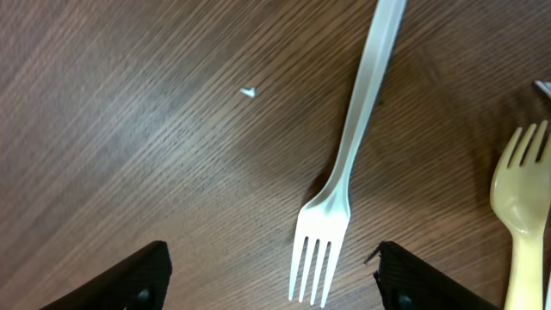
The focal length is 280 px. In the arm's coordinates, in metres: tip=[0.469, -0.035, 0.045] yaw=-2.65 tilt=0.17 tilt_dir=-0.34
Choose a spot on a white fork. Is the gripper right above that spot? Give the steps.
White fork: pixel (324, 215)
Spot straight below the gripper: (286, 185)
Gap right in the image ~ 0.021 m
Gap up in the image ~ -0.014 m
Image right, in the arm's axes = (cos(yaw), sin(yaw)) = (cos(-2.65), sin(-2.65)) = (-0.882, -0.472)
Image up, in the arm's axes = (-sin(yaw), cos(yaw)) = (0.472, -0.882)
Move = gap right * image right + gap up * image up = 0.021 * (-0.882, -0.472) + (-0.014) * (0.472, -0.882) = (-0.025, 0.002) m
Goal = tip + move = (0.469, -0.035) + (-0.025, 0.002) = (0.444, -0.033) m
Distance to move = sqrt((-0.025)**2 + 0.002**2) = 0.025 m
Lined up (within 0.02 m)? 0.025 >= 0.02, so no
